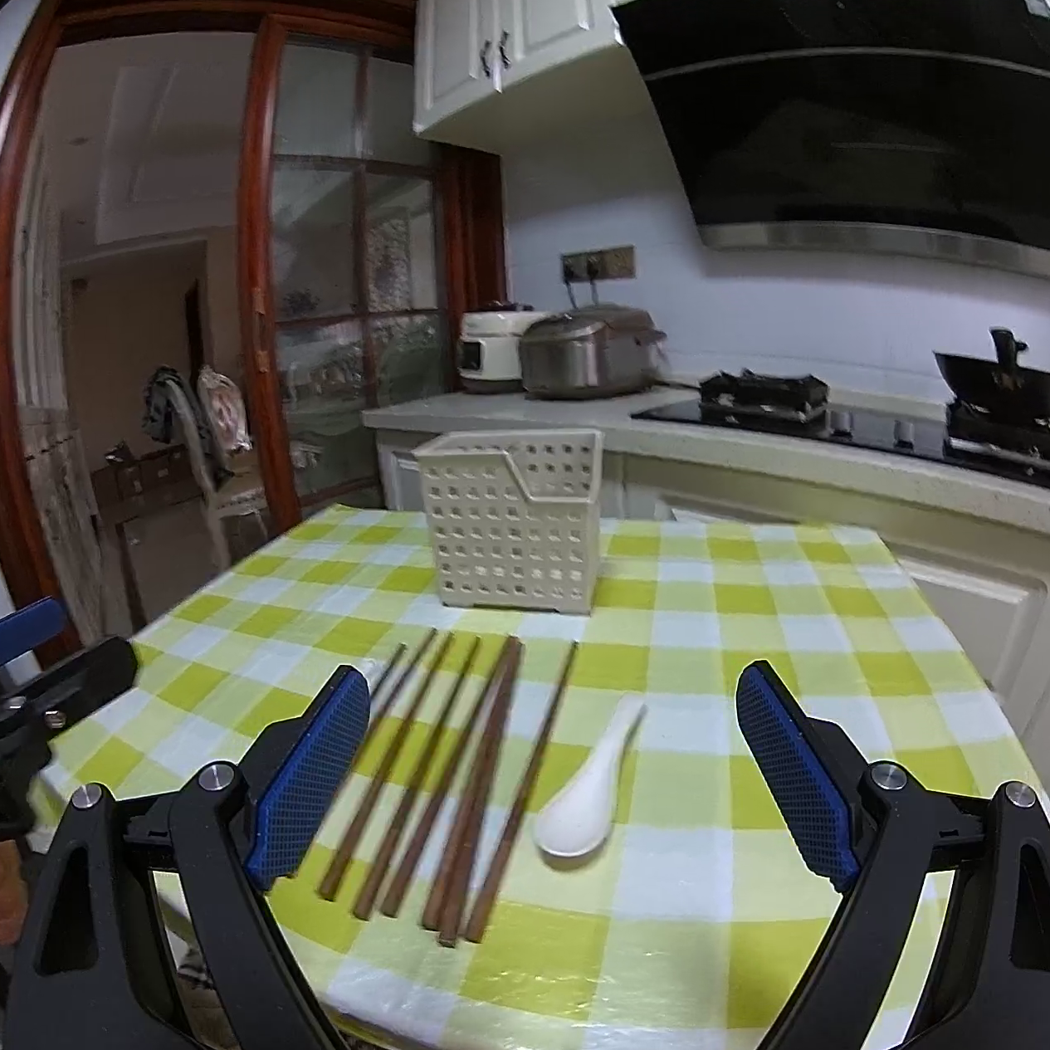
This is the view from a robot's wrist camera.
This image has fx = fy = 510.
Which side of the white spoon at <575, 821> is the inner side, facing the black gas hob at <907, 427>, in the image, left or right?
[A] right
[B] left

A

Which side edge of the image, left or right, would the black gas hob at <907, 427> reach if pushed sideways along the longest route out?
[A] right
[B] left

B

